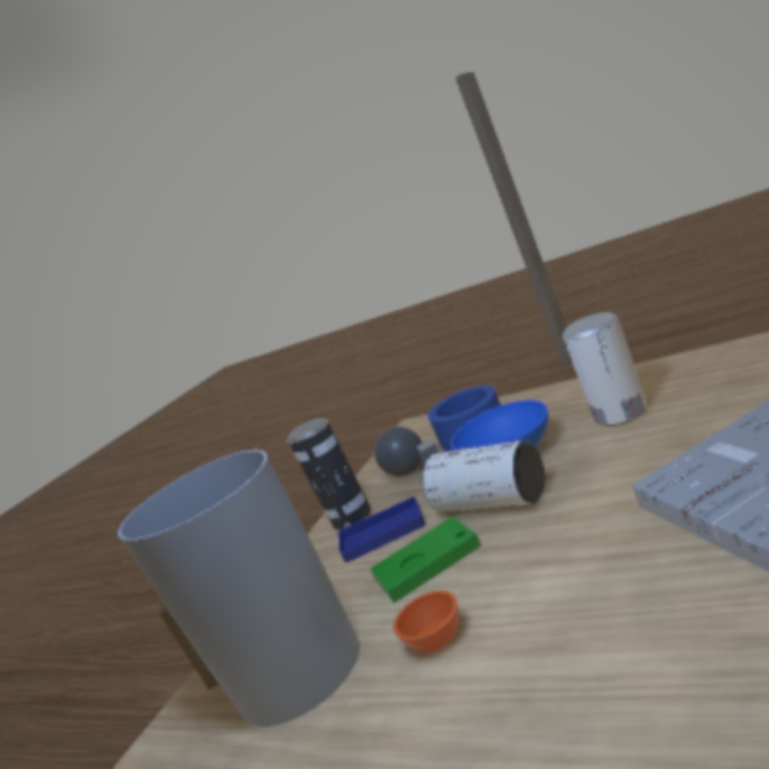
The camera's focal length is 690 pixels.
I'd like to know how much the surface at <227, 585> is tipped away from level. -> About 89 degrees.
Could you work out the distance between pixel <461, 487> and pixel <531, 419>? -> About 0.19 m.
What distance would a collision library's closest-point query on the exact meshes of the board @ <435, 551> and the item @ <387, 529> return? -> About 0.04 m.
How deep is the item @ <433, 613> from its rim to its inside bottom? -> About 0.02 m.
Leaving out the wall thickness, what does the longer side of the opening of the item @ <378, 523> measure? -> About 0.10 m.
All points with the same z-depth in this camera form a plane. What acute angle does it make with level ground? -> About 75 degrees.
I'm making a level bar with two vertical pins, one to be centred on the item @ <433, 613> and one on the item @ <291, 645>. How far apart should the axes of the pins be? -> About 0.13 m.
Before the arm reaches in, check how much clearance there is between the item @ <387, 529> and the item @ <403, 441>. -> About 0.07 m.
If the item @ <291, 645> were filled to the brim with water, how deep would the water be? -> About 0.19 m.
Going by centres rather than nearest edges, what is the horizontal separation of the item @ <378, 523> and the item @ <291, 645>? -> About 0.21 m.
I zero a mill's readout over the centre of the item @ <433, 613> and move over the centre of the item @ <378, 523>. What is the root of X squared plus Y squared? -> About 0.22 m.
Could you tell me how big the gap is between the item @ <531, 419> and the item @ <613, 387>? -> About 0.05 m.
